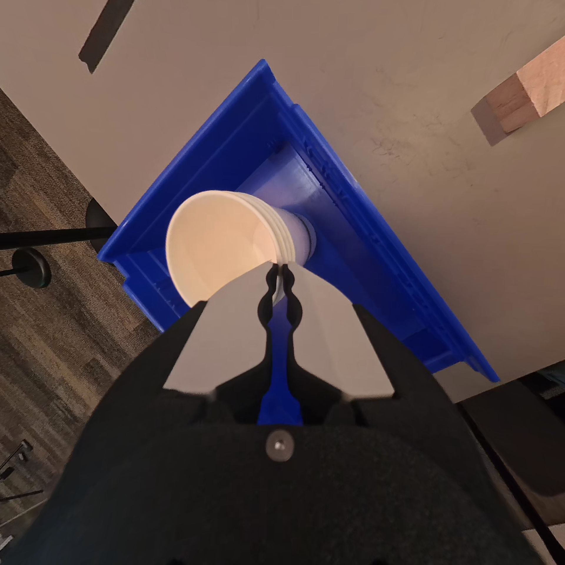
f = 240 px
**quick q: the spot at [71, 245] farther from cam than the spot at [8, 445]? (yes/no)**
no

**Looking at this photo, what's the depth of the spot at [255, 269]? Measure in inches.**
4.6

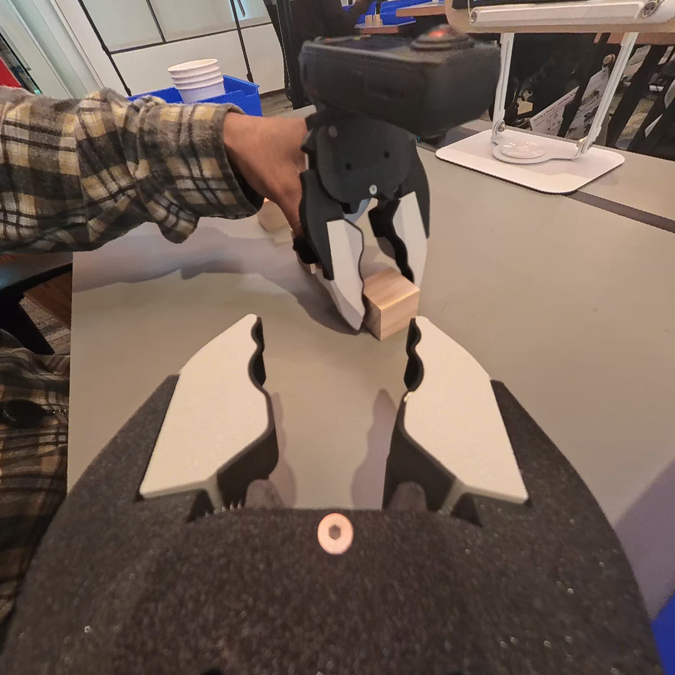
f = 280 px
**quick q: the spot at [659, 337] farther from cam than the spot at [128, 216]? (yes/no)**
no

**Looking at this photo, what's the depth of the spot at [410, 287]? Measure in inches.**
9.0

